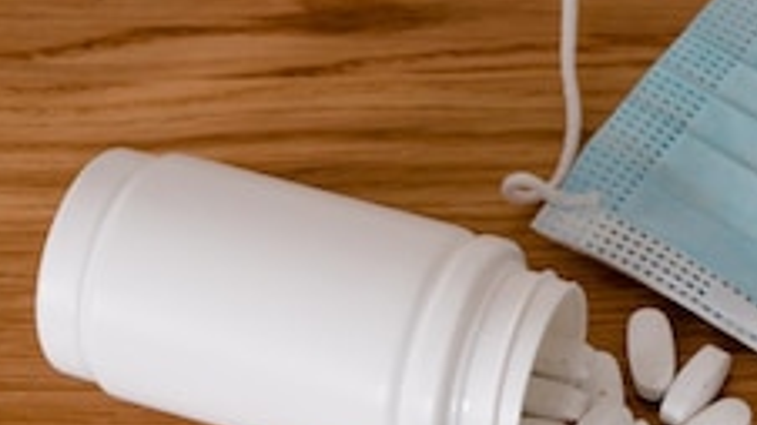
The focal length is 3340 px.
### distance camera the white pill bottle at x=303, y=316
The white pill bottle at x=303, y=316 sits about 64.8 centimetres away.

